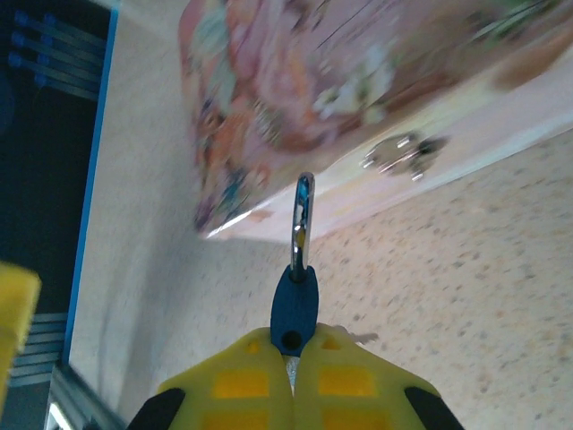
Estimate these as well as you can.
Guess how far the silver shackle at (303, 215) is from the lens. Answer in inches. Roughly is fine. 3 inches
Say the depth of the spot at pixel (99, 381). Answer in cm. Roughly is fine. 49 centimetres
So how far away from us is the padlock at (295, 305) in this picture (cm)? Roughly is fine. 9 centimetres
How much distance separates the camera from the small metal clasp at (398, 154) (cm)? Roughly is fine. 14 centimetres
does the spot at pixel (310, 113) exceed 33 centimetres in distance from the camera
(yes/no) no
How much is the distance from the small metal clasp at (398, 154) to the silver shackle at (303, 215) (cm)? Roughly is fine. 7 centimetres
